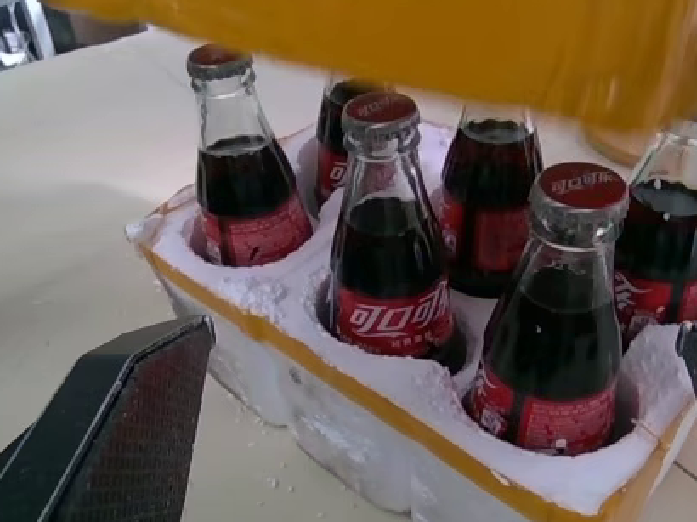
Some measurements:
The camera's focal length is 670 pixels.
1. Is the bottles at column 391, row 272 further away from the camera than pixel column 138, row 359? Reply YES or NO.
YES
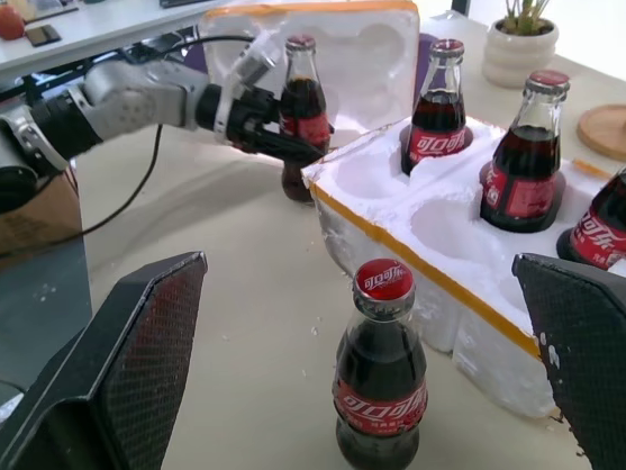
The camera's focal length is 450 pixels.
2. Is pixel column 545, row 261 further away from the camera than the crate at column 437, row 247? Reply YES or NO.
NO
